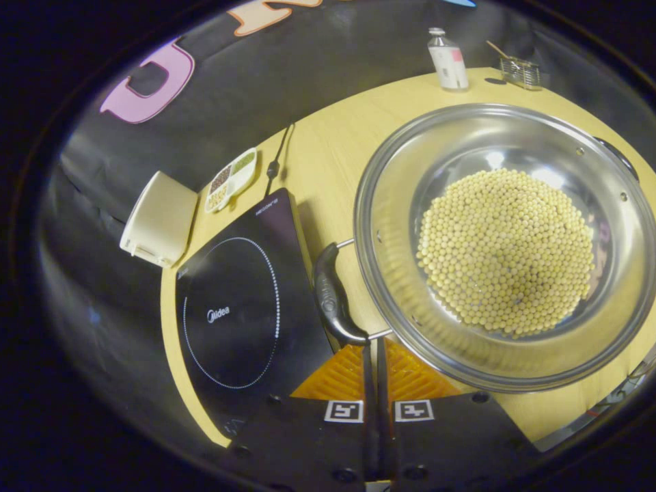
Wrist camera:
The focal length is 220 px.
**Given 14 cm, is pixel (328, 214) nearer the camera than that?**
no

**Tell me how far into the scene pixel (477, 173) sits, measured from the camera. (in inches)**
Its depth is about 7.3 in.

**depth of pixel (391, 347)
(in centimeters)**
It's about 11.9 cm away.

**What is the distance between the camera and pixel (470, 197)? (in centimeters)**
Roughly 18.4 cm from the viewpoint.

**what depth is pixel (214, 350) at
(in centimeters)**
21.1 cm or so.

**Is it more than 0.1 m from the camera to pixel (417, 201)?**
yes

